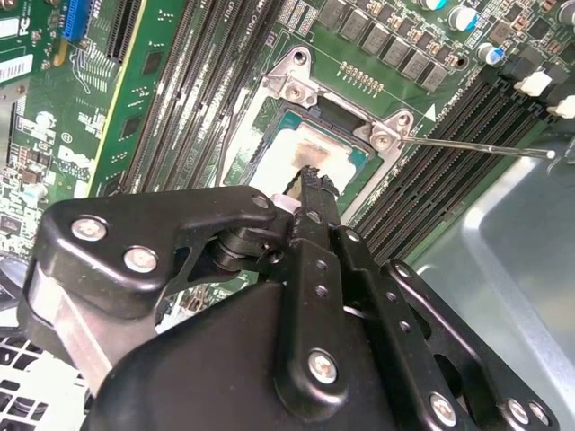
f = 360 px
Of point (373,229) and point (526,202), is the latter farther from the camera?
Answer:
No.
What's farther from the viewpoint: point (31,383) or point (78,153)?
Answer:
point (31,383)
Judging from the image, how far is point (82,240) from point (526,202)? (Unit: cm)
Answer:
18.5
Could you figure out which of point (317,60) and point (82,240) is farther away?
Answer:
point (317,60)
Estimate depth: point (422,277). (Unit: cm)
Answer:
20.7
How far from point (373,229) is point (317,60)? (Unit: cm)
Answer:
9.6
